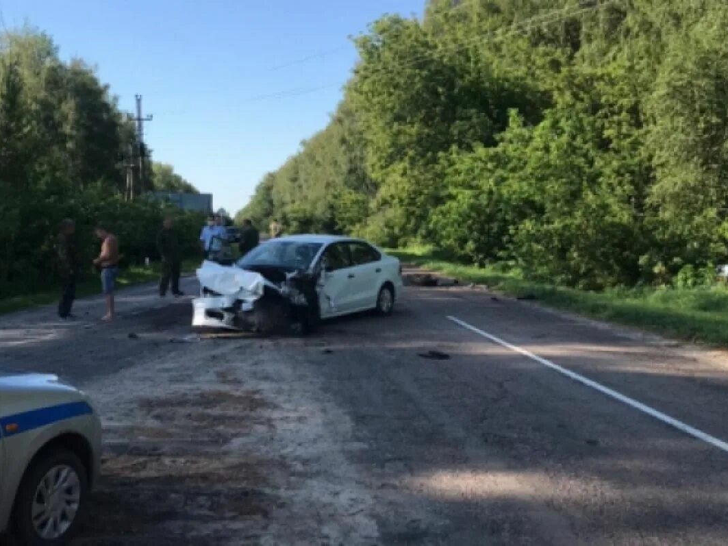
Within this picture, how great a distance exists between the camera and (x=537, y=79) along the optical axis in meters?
40.0

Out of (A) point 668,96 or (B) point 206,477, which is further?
(A) point 668,96

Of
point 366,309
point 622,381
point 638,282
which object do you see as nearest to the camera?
point 622,381

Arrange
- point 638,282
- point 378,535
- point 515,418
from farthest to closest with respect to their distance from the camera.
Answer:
point 638,282 > point 515,418 > point 378,535

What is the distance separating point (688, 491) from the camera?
5378 millimetres

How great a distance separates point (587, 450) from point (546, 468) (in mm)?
647

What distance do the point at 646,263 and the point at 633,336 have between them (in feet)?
32.9

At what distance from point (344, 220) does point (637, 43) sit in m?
35.4

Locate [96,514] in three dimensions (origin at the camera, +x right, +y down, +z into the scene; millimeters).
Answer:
(-1673, 1510, 4926)

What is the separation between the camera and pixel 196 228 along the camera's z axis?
175 ft

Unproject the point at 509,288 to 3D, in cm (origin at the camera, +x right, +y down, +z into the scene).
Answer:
(428, 44, 2315)

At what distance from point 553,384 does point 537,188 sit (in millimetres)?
18555

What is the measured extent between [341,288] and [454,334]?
2299mm

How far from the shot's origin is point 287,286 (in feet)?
41.4

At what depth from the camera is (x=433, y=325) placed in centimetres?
1458

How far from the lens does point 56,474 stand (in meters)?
4.35

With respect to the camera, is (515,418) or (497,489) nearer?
(497,489)

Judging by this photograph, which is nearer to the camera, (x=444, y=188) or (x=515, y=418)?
(x=515, y=418)

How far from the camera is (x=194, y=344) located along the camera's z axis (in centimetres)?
1179

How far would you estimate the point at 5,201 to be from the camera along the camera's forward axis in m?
21.1

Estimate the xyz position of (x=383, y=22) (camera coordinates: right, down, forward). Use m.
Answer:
(1.11, -13.96, 43.78)

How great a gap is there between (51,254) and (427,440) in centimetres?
1799

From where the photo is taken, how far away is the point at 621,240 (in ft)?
77.4
